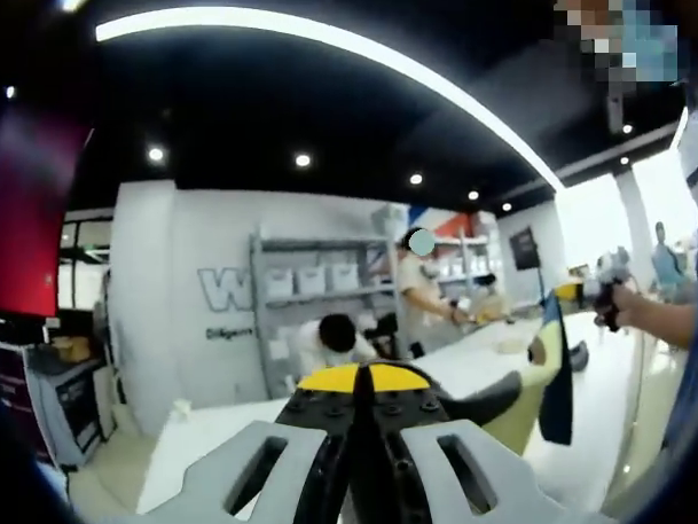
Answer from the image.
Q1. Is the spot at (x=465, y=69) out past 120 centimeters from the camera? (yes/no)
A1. Yes

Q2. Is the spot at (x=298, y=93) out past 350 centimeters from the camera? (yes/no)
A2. No

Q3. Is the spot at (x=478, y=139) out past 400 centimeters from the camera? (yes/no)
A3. No

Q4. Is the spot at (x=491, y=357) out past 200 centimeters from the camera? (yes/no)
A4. No

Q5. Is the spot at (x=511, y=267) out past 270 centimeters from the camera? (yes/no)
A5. Yes

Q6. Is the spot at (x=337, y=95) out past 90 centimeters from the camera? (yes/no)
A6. Yes

